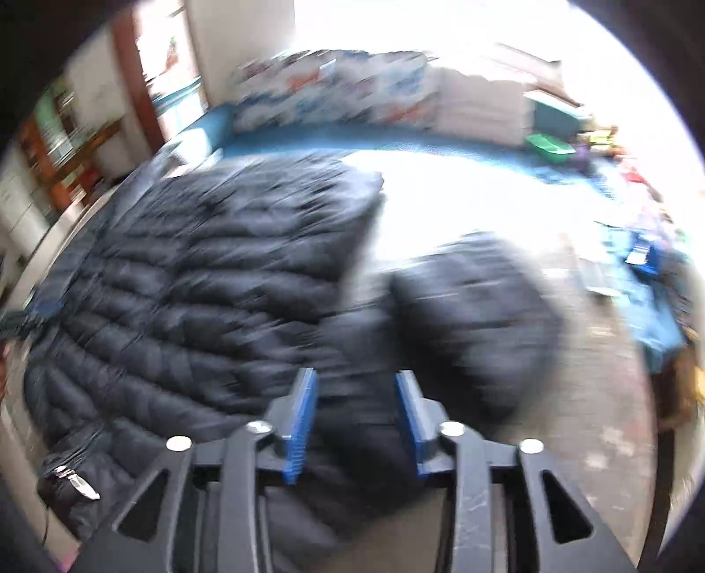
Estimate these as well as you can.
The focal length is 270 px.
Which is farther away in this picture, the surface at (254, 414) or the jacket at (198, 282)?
jacket at (198, 282)
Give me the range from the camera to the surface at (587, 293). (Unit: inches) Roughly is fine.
8
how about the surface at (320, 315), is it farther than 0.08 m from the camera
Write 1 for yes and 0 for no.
1
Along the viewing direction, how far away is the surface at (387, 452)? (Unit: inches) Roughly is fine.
6
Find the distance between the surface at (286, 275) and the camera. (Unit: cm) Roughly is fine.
19
